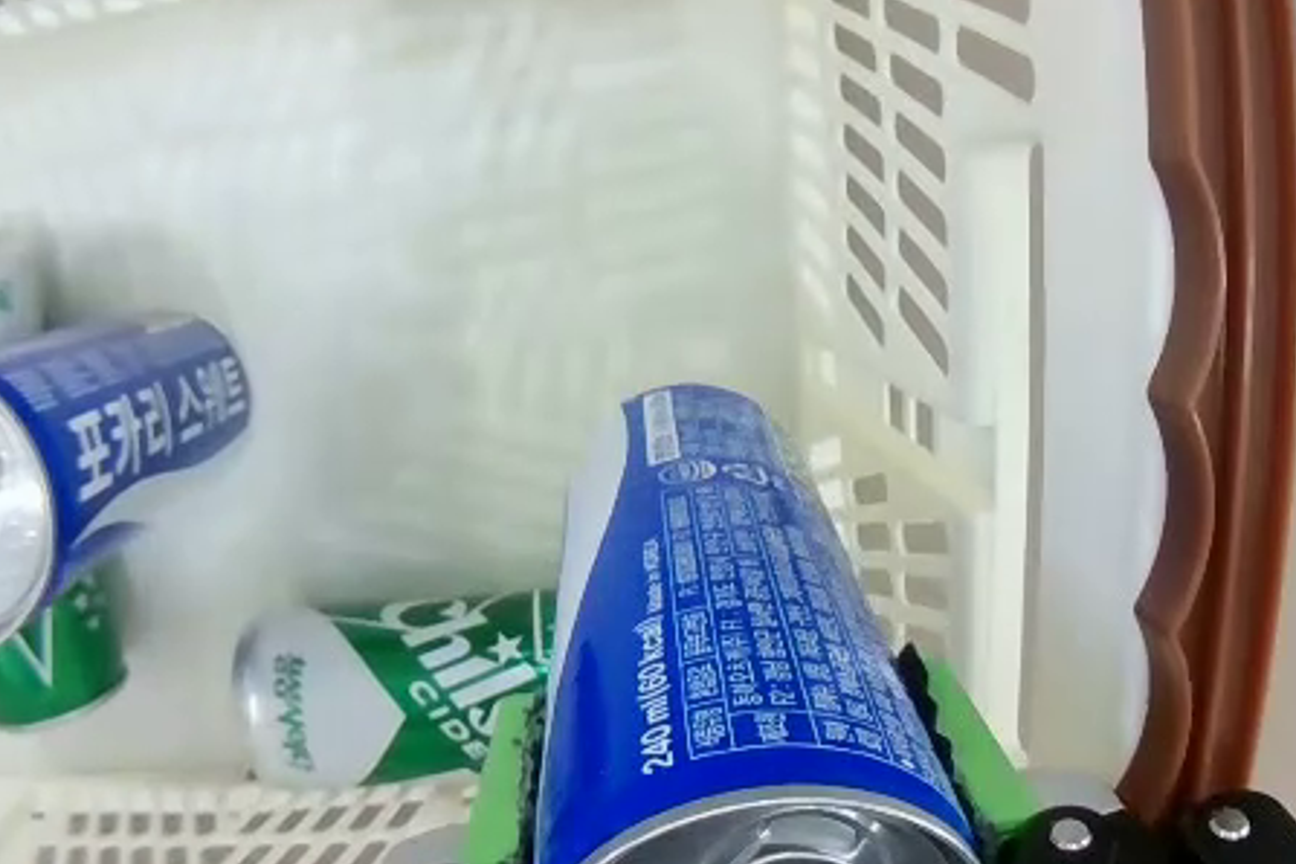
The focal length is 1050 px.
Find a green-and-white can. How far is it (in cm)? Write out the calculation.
Pixel: (378, 694)
Edges: (391, 604), (404, 778)
Size in the image = sqrt((404 - 391)**2 + (778 - 604)**2) = 174 px
Real size ~ 4.7 cm
Depth = focal length * real size / size in the image = 1050 * 4.7 / 174 = 28.4 cm
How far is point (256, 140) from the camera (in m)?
0.270
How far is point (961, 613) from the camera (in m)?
0.191
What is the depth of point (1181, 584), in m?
0.113
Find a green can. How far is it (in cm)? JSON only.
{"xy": [56, 671], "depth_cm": 25.0}
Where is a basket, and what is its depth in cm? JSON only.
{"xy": [534, 76], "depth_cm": 27.6}
